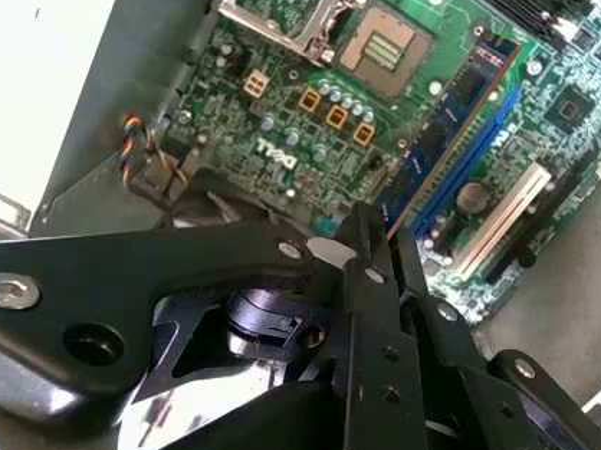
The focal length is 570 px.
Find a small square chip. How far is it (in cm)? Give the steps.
Position in the image: (572, 105)
Edges: (557, 127), (582, 94)
Size in the image = sqrt((582 - 557)^2 + (127 - 94)^2) = 41 px
Actual size: about 2.3 cm
Depth = focal length * actual size / size in the image = 570 * 2.3 / 41 = 32.0 cm
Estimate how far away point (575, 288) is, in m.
0.332
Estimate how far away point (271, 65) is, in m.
0.322
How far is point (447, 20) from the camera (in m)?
0.311
